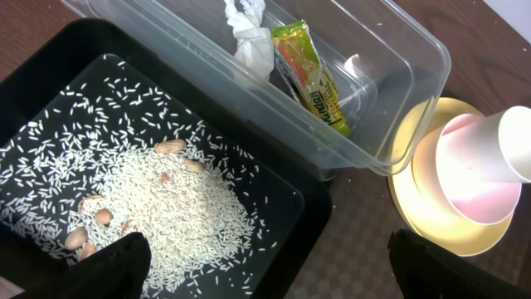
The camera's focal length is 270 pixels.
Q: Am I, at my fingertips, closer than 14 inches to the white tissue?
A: yes
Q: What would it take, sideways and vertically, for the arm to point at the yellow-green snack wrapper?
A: right 1.4 inches and up 1.1 inches
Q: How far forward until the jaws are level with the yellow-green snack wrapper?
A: 8.5 inches
